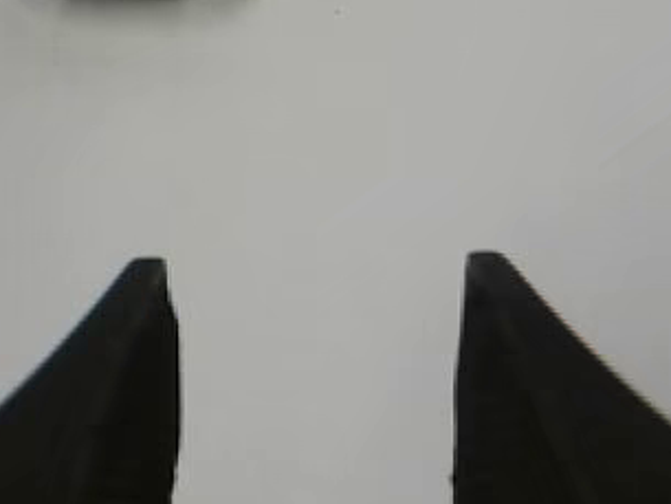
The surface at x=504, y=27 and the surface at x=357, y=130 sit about 79mm from each other.
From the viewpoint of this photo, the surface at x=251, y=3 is 429mm away.
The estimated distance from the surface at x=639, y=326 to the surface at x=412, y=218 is 84mm.
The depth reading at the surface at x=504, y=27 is 429mm.
